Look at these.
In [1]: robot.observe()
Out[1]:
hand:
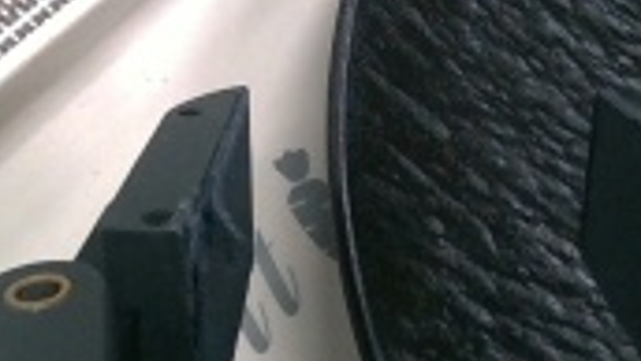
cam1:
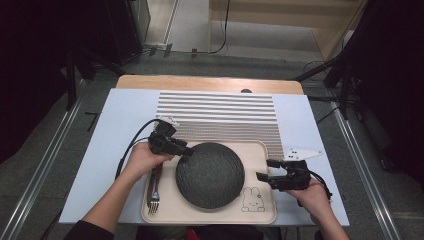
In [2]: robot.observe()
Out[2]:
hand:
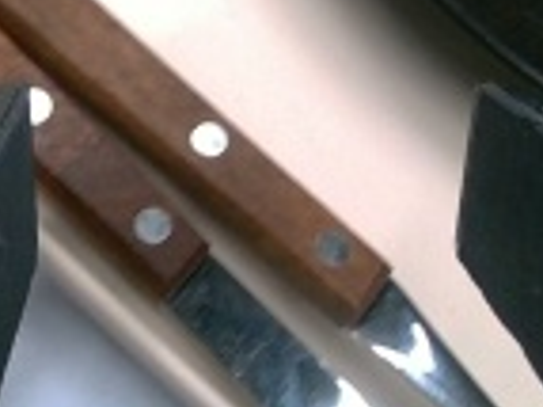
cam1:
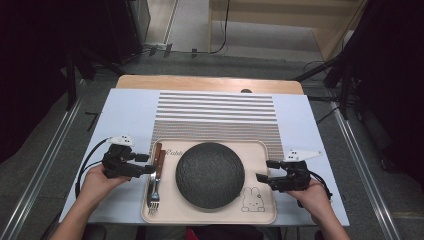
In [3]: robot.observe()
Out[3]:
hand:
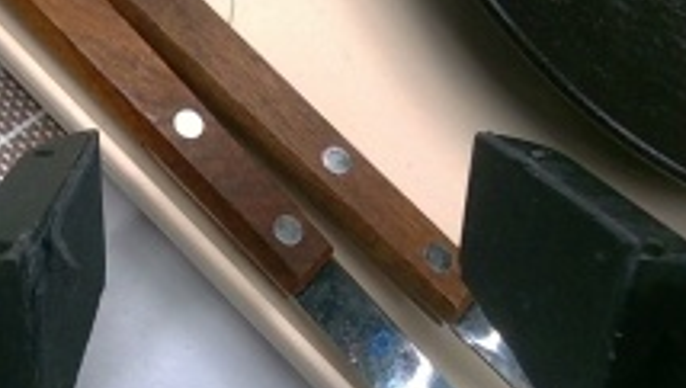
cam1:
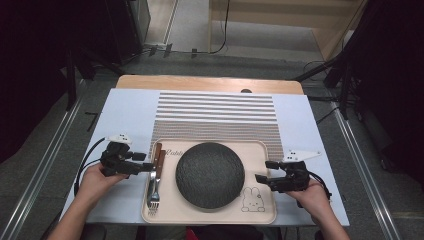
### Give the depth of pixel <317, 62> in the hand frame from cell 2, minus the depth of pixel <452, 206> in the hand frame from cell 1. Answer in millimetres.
43 millimeters

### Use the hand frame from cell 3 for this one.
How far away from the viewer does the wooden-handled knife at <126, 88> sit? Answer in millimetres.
127 millimeters

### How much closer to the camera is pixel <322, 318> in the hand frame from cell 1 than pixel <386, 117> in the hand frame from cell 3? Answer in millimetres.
35 millimeters

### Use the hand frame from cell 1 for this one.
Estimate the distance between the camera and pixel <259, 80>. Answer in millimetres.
142 millimeters

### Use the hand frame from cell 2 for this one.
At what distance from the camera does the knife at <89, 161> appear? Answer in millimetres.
131 millimeters

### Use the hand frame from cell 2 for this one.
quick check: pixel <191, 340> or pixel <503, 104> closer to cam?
pixel <503, 104>

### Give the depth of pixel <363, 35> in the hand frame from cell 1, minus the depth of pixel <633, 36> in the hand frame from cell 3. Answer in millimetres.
-78 millimeters

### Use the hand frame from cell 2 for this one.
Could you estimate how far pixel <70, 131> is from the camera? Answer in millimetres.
132 millimeters

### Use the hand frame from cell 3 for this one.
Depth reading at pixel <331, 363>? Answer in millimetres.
136 millimeters

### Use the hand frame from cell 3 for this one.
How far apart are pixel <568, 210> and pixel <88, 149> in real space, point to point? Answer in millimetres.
59 millimeters

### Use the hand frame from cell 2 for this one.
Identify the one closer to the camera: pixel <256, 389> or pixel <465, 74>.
pixel <256, 389>

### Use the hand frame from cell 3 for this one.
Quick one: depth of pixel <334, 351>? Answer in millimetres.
135 millimeters

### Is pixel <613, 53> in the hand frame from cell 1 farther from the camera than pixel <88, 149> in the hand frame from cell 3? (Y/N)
Y

